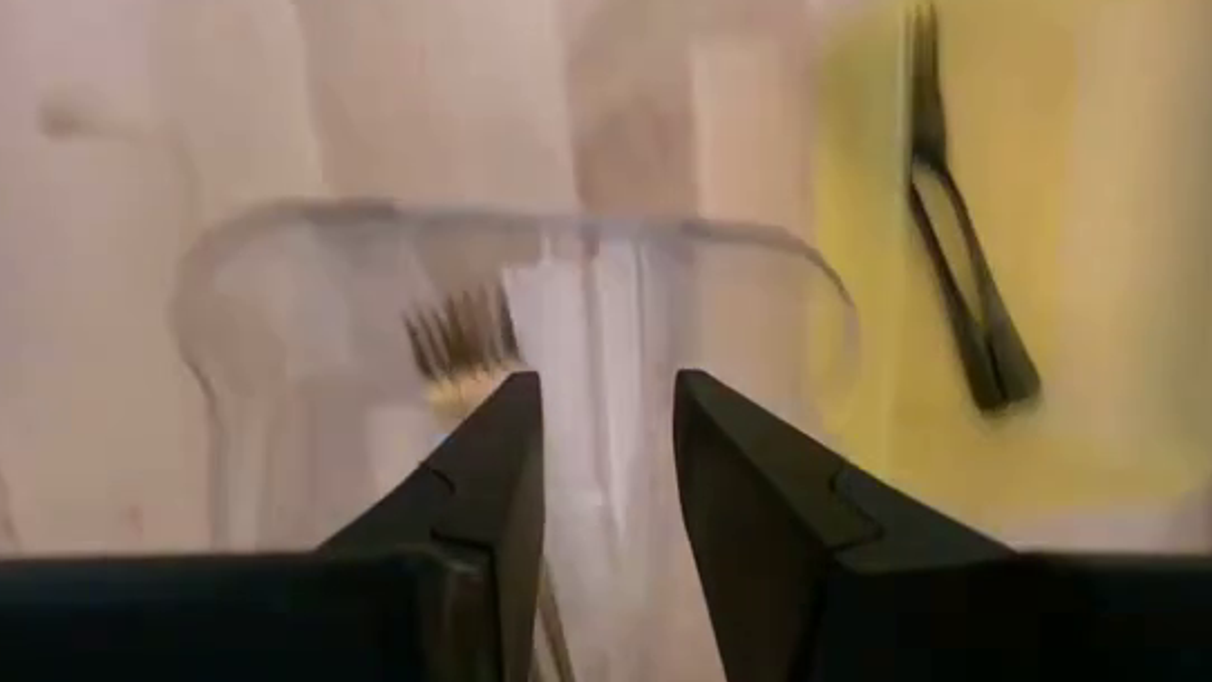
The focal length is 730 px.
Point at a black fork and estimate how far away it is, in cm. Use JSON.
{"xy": [1000, 370], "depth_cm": 30.9}
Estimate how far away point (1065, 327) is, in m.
0.31
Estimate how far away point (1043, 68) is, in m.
0.29
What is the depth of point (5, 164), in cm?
25.8
